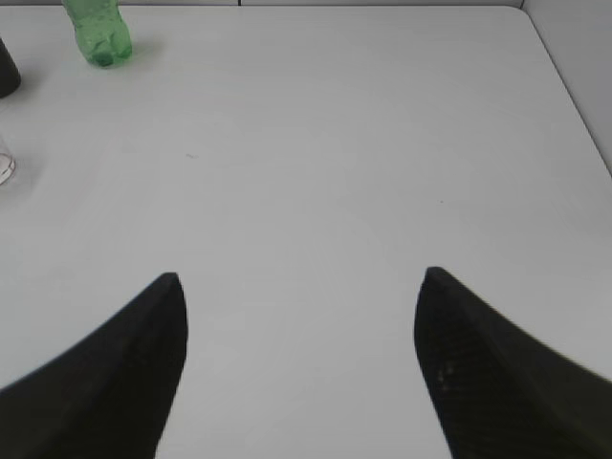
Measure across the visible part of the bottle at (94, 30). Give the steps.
Real size ≈ 5.2 cm
Endpoints: (76, 37), (121, 20)
Apparent size = √((121 − 76)² + (37 − 20)²) = 48 px
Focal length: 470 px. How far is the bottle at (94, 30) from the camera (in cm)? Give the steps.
Distance from the camera = focal length × real size ÷ apparent size = 470 × 5.2 ÷ 48 = 50.9 cm
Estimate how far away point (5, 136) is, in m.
0.483
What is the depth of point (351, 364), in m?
0.341
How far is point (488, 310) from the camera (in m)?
0.098
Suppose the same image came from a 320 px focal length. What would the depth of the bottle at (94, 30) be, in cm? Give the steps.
Distance from the camera = focal length × real size ÷ apparent size = 320 × 5.2 ÷ 48 = 34.7 cm
